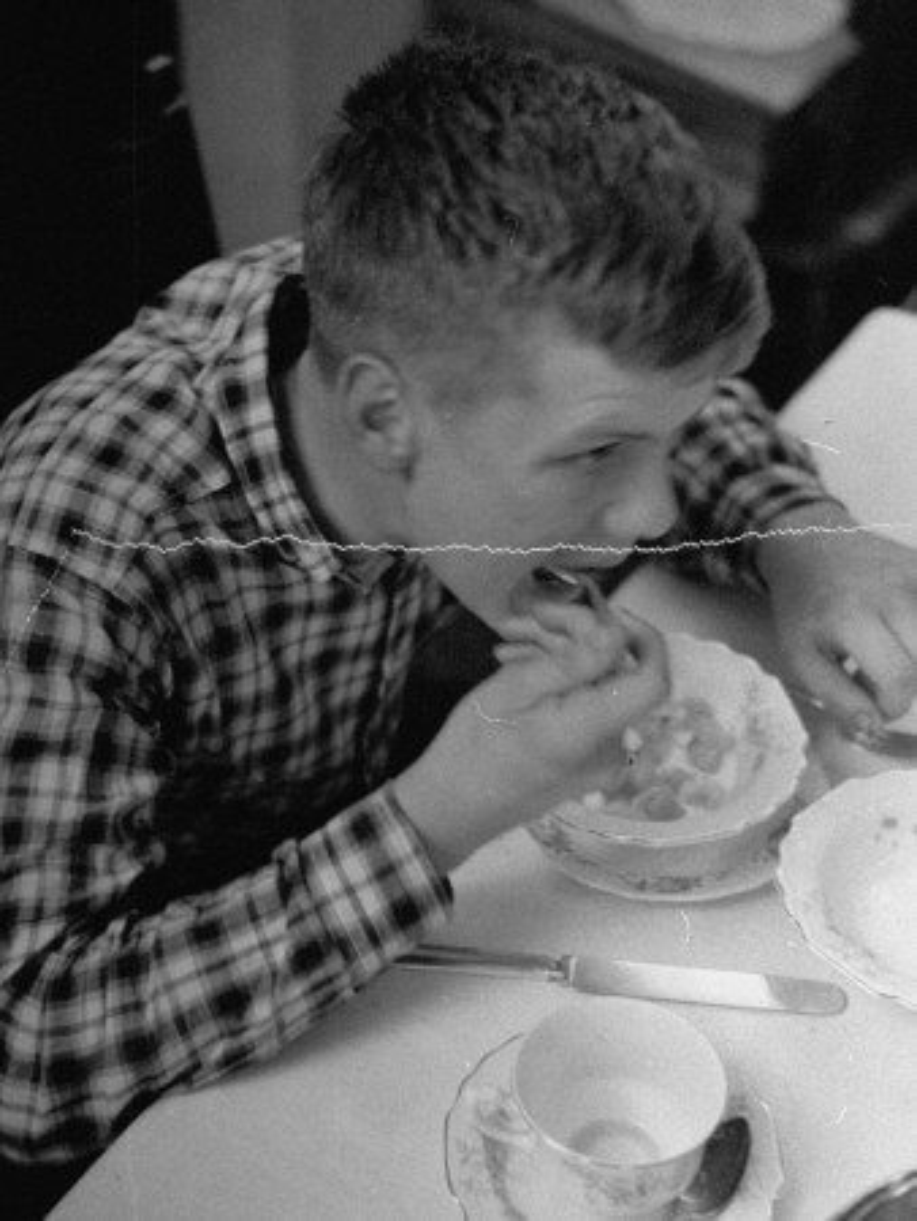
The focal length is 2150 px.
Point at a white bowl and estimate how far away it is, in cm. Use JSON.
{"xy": [698, 831], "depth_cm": 104.6}
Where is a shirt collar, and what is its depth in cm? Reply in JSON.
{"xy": [264, 435], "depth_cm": 107.3}
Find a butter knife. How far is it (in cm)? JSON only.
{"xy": [638, 978], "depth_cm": 100.2}
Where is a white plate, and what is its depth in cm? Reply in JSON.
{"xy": [671, 885], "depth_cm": 103.8}
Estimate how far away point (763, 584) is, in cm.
122.7
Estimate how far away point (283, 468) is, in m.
1.074
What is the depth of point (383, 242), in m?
0.979
